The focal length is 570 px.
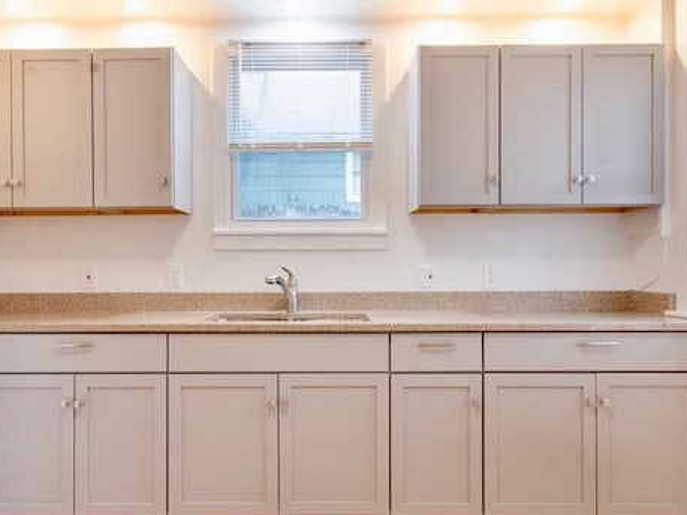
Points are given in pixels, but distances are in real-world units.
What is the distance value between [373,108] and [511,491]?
1873mm

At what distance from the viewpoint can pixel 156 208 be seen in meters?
2.67

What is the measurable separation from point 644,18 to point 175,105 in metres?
2.24

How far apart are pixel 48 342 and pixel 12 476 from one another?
0.55 meters

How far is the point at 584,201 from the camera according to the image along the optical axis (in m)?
2.50

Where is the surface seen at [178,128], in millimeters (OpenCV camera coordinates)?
(-758, -598, 2686)

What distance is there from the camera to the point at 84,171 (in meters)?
2.60

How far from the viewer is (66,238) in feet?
9.58

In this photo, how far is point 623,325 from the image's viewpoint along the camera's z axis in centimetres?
221

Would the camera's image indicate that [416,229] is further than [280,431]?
Yes

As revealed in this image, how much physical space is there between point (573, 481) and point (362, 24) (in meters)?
2.32

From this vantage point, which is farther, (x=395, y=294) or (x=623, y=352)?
(x=395, y=294)

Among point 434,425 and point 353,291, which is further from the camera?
point 353,291

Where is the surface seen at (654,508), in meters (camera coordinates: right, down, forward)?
(1.23, 0.99, 2.19)

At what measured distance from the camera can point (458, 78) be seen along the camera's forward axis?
2.51 m

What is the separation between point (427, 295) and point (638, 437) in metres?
1.12

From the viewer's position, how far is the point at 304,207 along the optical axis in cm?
291

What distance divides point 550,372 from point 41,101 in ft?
8.11

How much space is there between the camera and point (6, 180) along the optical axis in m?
2.61

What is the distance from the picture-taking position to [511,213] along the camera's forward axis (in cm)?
283

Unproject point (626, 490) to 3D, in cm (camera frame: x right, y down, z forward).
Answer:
(112, 92, 219)
